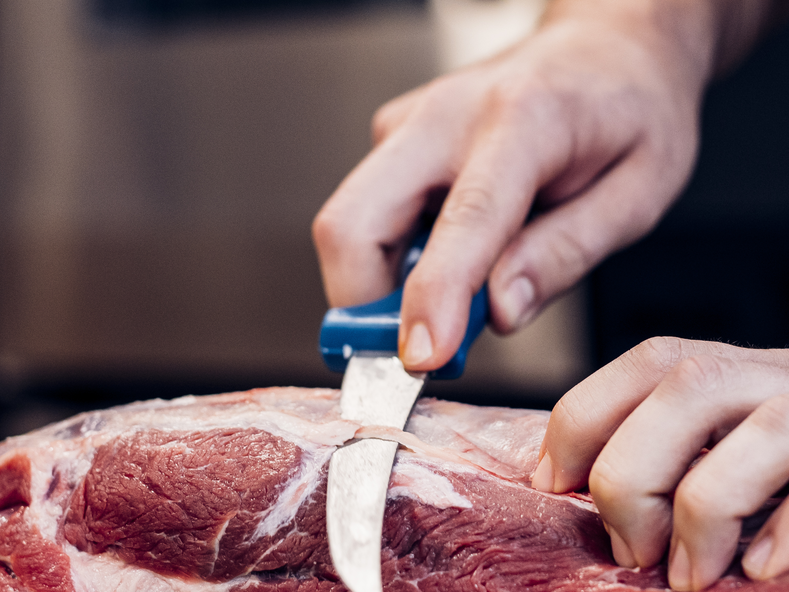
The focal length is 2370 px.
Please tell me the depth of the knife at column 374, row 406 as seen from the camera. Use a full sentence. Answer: The camera is separated from the knife at column 374, row 406 by 61.9 centimetres.
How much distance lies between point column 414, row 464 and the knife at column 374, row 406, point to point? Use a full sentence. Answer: A straight line from point column 414, row 464 to the knife at column 374, row 406 would be 3.8 centimetres long.
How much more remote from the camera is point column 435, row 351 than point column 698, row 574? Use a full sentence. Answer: The difference in camera distance, point column 435, row 351 minus point column 698, row 574, is 8.9 centimetres.
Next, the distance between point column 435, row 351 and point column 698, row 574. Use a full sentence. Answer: The actual distance between point column 435, row 351 and point column 698, row 574 is close to 12.0 centimetres.
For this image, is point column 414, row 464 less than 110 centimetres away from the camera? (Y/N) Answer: Y
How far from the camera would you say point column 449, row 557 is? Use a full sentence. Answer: Point column 449, row 557 sits 56.9 centimetres from the camera.
